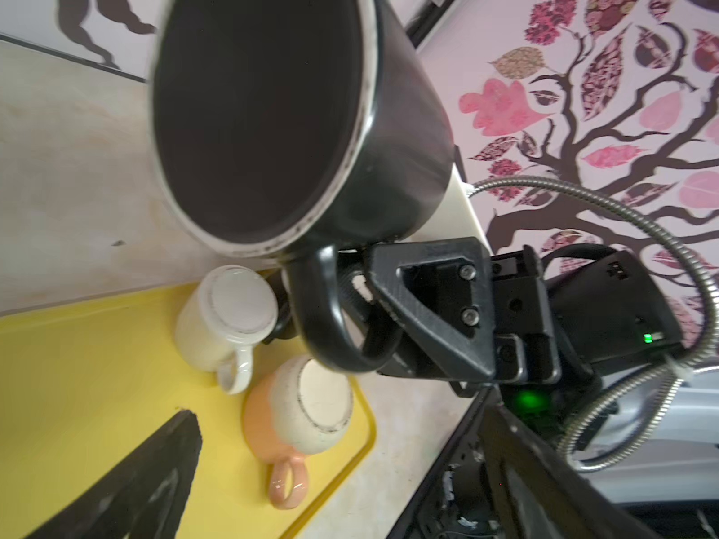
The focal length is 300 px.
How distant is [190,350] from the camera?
298 mm

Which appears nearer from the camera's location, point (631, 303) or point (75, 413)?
point (631, 303)

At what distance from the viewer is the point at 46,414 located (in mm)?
222

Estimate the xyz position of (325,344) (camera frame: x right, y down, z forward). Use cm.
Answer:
(-1.1, 2.1, 9.2)

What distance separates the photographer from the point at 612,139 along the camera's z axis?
569 millimetres

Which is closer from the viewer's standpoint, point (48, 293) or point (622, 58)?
point (48, 293)

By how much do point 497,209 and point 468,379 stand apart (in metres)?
0.640

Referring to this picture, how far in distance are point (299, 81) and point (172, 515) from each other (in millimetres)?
109

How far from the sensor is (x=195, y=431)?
0.090 metres

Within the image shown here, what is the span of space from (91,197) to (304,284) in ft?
1.259

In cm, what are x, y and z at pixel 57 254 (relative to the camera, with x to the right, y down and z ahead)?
(-29.7, -1.4, 27.5)

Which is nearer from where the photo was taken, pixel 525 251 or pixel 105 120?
pixel 525 251

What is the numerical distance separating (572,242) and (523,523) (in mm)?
682

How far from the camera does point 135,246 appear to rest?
33.0cm

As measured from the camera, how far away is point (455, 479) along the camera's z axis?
46.6 centimetres

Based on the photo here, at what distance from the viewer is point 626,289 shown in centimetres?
18.9

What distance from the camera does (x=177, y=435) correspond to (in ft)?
0.265

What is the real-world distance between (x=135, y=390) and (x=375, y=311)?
267 mm

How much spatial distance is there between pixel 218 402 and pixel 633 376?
1.153ft

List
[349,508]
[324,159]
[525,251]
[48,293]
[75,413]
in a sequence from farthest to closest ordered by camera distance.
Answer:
[349,508]
[48,293]
[75,413]
[525,251]
[324,159]

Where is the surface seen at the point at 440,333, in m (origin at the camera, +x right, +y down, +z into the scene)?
(0.034, 0.025, 0.133)

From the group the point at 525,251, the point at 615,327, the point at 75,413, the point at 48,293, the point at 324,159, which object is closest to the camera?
the point at 324,159

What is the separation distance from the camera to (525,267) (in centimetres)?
16.9
